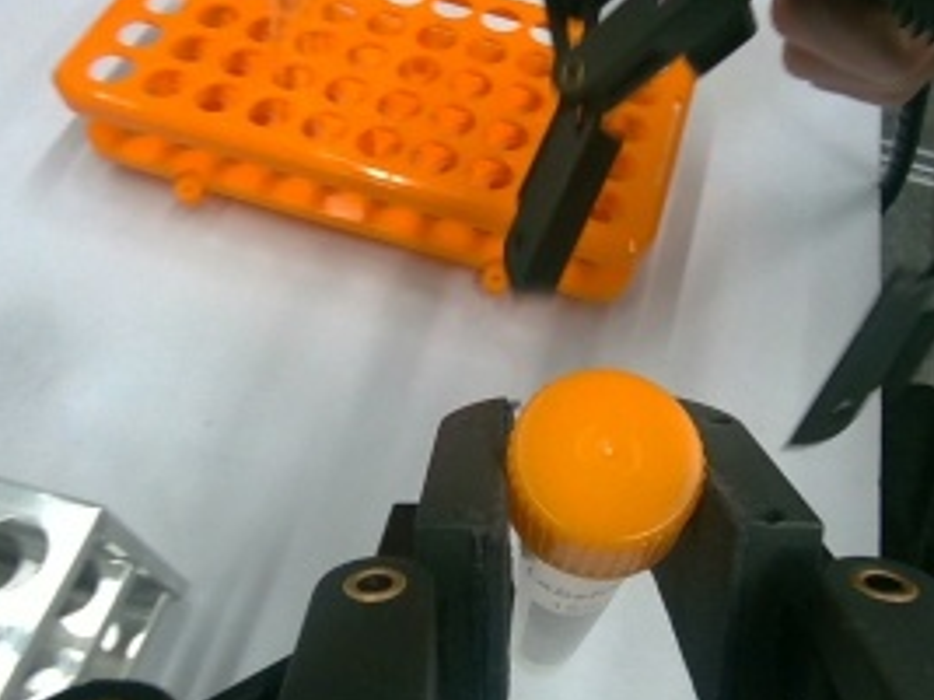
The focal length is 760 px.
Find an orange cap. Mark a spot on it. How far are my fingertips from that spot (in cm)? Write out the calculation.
Where the fingertips would meet: at (579, 463), depth ≈ 11.4 cm
Orange cap: at (606, 467), depth ≈ 8.9 cm
Ahead = object depth − fingertip depth = 8.9 − 11.4 = -2.5 cm
Right of the fingertips ≈ 0.1 cm
Down from the fingertips ≈ -0.1 cm
Total distance = √(ahead² + right² + down²) = √((-2.5)² + 0.1² + (-0.1)²) = 2.5 cm
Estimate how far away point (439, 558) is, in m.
0.08
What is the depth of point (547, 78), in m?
0.32
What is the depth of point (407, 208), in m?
0.29
